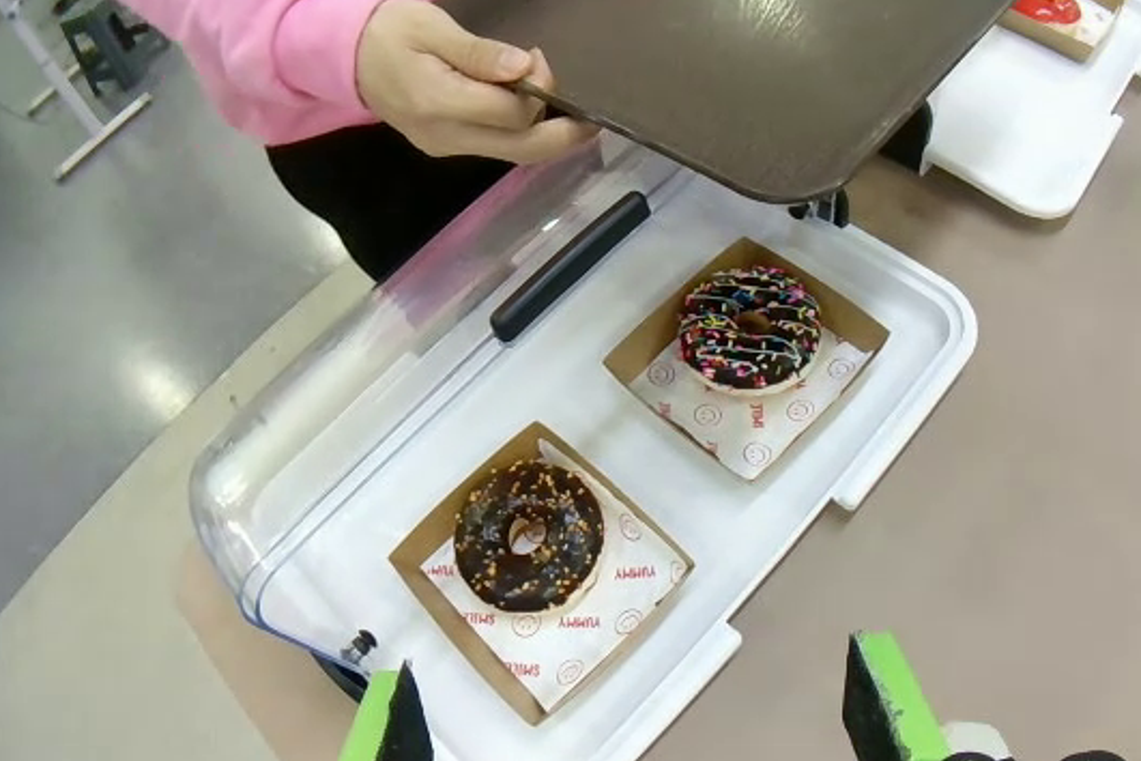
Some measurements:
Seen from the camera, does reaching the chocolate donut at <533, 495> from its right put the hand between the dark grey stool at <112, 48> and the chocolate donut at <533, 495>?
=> no
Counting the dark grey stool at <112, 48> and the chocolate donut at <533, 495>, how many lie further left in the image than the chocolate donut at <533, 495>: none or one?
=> one
